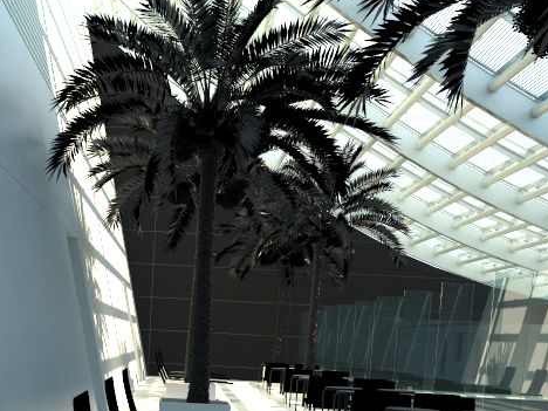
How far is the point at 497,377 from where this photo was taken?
14312 millimetres

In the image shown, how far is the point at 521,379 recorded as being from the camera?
14337mm

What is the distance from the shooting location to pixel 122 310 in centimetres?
2910

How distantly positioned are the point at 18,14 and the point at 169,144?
3682mm

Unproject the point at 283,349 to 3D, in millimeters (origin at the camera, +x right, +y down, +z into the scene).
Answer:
(447, 5345, 39229)

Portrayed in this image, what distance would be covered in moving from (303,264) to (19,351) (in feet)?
88.3

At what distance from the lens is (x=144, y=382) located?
33.1m

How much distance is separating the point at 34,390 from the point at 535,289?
7327 millimetres

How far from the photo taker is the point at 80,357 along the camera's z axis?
1505cm

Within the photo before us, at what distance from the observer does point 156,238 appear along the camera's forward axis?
129 ft

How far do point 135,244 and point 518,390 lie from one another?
2636cm

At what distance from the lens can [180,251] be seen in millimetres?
39343

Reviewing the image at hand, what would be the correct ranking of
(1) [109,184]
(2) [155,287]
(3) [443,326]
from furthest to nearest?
(2) [155,287], (1) [109,184], (3) [443,326]

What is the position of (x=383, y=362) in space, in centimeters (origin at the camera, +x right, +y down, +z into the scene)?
(243, 338, 2275)

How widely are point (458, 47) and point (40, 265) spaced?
20.1 feet

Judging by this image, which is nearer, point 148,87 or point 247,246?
point 148,87

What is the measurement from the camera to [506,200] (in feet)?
90.4

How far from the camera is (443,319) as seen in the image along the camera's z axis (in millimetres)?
17213

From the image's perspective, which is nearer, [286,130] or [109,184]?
[286,130]

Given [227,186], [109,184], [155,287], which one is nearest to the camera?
[227,186]

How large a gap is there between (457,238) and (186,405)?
20.8 metres

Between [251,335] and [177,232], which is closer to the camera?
[177,232]

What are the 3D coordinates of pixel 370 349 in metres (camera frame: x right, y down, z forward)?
(2.41, 3.49, 25.60)
